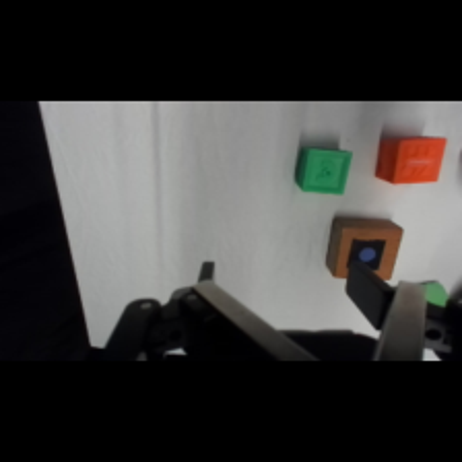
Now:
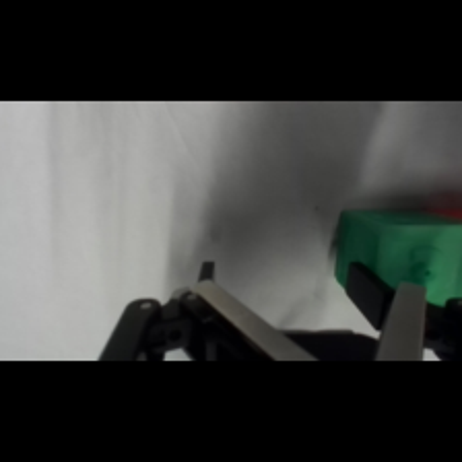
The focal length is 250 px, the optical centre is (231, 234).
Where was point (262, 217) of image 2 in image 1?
[320, 146]
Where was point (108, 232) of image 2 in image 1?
[241, 163]
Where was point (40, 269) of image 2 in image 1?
[205, 187]
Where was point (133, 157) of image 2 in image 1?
[255, 122]
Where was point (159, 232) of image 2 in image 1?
[267, 160]
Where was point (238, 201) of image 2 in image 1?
[308, 139]
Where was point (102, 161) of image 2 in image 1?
[239, 126]
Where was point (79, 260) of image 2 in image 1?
[226, 180]
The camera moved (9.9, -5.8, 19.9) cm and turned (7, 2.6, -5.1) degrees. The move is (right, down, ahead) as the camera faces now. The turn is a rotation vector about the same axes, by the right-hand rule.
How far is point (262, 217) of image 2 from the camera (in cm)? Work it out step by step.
Same point in image 1: (320, 146)
Lens distortion: small
With the camera's turn undone = (320, 146) rotated by (-7, -2.6, 5.1) degrees = (311, 187)
Shift in x = 311 - 262 = 49 px
Pixels from centre = 311 - 231 = 80 px
Depth = (focal length · move right - pixels from centre · move ahead) / shift = (250 · 9.9 - 80 · 19.9) / 49 = (2475 - 1592) / 49 = 883 / 49 = 18.0 cm
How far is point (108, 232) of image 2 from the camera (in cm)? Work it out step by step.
Same point in image 1: (241, 163)
Lens distortion: small
With the camera's turn undone = (241, 163) rotated by (-7, -2.6, 5.1) degrees = (234, 196)
Shift in x = 234 - 108 = 126 px
Pixels from centre = 234 - 231 = 3 px
Depth = (focal length · move right - pixels from centre · move ahead) / shift = (250 · 9.9 - 3 · 19.9) / 126 = (2475 - 59.7) / 126 = 2415.3 / 126 = 19.2 cm
